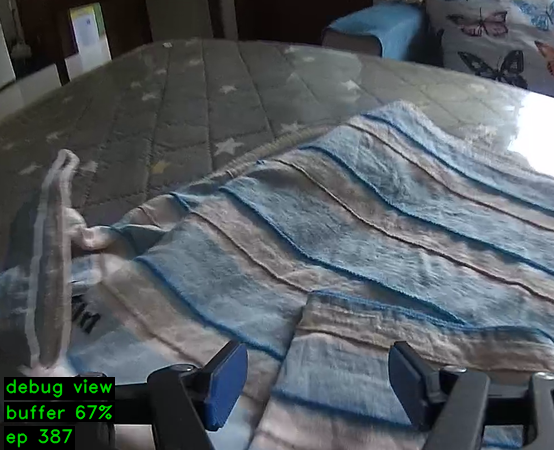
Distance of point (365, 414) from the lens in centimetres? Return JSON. {"result_cm": 16.5}
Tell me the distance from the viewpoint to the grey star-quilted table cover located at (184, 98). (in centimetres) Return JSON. {"result_cm": 45.9}
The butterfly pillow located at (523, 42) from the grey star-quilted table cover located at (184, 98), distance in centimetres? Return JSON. {"result_cm": 120.8}
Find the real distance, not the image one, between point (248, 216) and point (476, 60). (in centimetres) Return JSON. {"result_cm": 124.5}
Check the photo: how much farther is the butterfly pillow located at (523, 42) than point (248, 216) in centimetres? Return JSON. {"result_cm": 83.4}
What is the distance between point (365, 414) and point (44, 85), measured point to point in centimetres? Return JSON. {"result_cm": 394.2}
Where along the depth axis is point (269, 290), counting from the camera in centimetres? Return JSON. {"result_cm": 22.8}
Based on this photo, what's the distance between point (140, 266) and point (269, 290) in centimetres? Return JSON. {"result_cm": 8.0}
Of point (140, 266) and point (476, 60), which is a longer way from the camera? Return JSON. {"result": "point (476, 60)"}
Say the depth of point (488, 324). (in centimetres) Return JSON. {"result_cm": 19.2}
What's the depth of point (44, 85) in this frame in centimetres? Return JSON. {"result_cm": 316.6}
